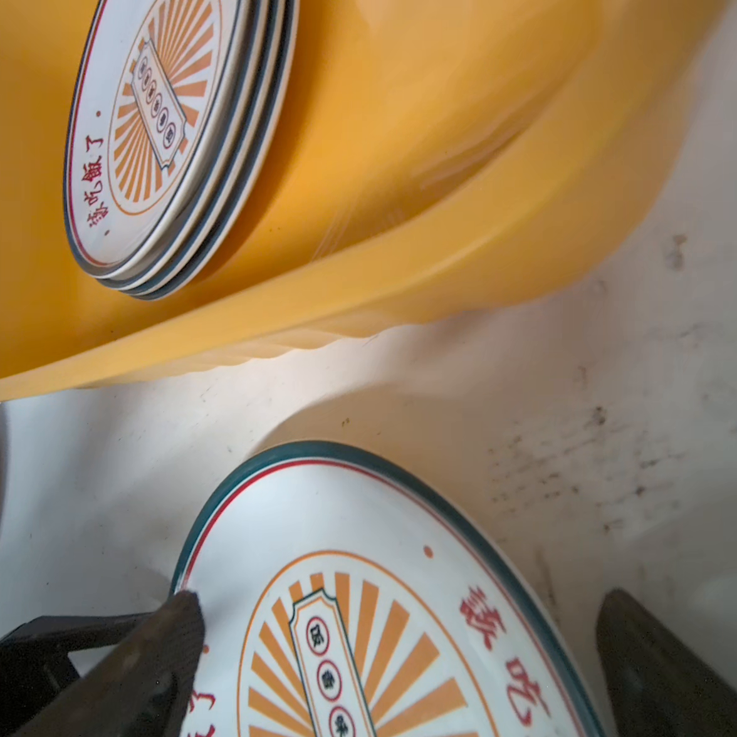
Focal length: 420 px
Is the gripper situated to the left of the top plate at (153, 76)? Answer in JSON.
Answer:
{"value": false}
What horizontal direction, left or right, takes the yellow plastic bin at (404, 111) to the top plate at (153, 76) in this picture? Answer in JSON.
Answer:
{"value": "left"}
